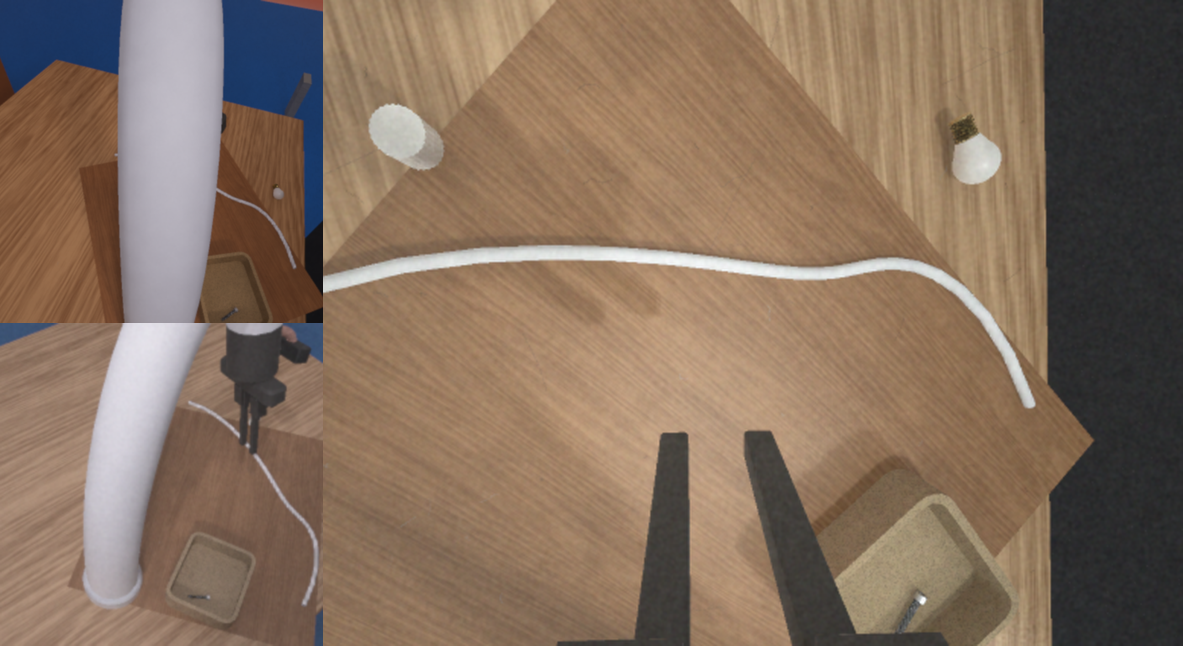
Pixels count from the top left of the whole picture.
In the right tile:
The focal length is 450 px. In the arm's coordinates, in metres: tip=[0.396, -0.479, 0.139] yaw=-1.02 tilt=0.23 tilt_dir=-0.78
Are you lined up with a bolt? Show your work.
Bolt: at (910, 611)
Going straight down, the gripper lands at: (667, 374)
Offset right in the picture ≈ 0.159 m
Offset up in the picture ≈ -0.174 m
Picture right, in the arm's axes = (cos(yaw), sin(yaw)) = (cos(-1.02), sin(-1.02)) = (0.523, -0.852)
Picture up, in the arm's axes = (-sin(yaw), cos(yaw)) = (0.852, 0.523)
Move = offset right * picture right + offset up * picture up = 0.159 * (0.523, -0.852) + (-0.174) * (0.852, 0.523) = (-0.065, -0.226) m
Target = tip + move = (0.396, -0.479) + (-0.065, -0.226) = (0.331, -0.705) m
Distance to move = sqrt((-0.065)^2 + (-0.226)^2) = 0.235 m
Lined up (within 0.02 m)? 0.235 >= 0.02, so no
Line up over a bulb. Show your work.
Bulb: at (972, 151)
Going straight down, the gripper lands at: (667, 374)
Offset right in the picture ≈ 0.166 m
Offset up in the picture ≈ 0.114 m
Picture right, in the arm's axes = (cos(yaw), sin(yaw)) = (cos(-1.02), sin(-1.02)) = (0.523, -0.852)
Picture up, in the arm's axes = (-sin(yaw), cos(yaw)) = (0.852, 0.523)
Move = offset right * picture right + offset up * picture up = 0.166 * (0.523, -0.852) + 0.114 * (0.852, 0.523) = (0.184, -0.082) m
Target = tip + move = (0.396, -0.479) + (0.184, -0.082) = (0.580, -0.561) m
Distance to move = sqrt(0.184^2 + (-0.082)^2) = 0.201 m
Lined up already (within 0.02 m)? 0.201 >= 0.02, so no
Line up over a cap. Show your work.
Cap: at (406, 137)
Going straight down, the gripper lands at: (667, 374)
Offset right in the picture ≈ -0.104 m
Offset up in the picture ≈ 0.110 m
Picture right, in the arm's axes = (cos(yaw), sin(yaw)) = (cos(-1.02), sin(-1.02)) = (0.523, -0.852)
Picture up, in the arm's axes = (-sin(yaw), cos(yaw)) = (0.852, 0.523)
Move = offset right * picture right + offset up * picture up = -0.104 * (0.523, -0.852) + 0.110 * (0.852, 0.523) = (0.039, 0.146) m
Target = tip + move = (0.396, -0.479) + (0.039, 0.146) = (0.435, -0.333) m
Distance to move = sqrt(0.039^2 + 0.146^2) = 0.151 m
Lined up already (within 0.02 m)? 0.151 >= 0.02, so no
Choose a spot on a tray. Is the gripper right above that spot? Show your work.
Tray: at (917, 564)
Going straight down, the gripper lands at: (667, 374)
Offset right in the picture ≈ 0.165 m
Offset up in the picture ≈ -0.144 m
Picture right, in the arm's axes = (cos(yaw), sin(yaw)) = (cos(-1.02), sin(-1.02)) = (0.523, -0.852)
Picture up, in the arm's axes = (-sin(yaw), cos(yaw)) = (0.852, 0.523)
Move = offset right * picture right + offset up * picture up = 0.165 * (0.523, -0.852) + (-0.144) * (0.852, 0.523) = (-0.036, -0.216) m
Target = tip + move = (0.396, -0.479) + (-0.036, -0.216) = (0.360, -0.695) m
Distance to move = sqrt((-0.036)^2 + (-0.216)^2) = 0.219 m
Lined up (within 0.02 m)? 0.219 >= 0.02, so no
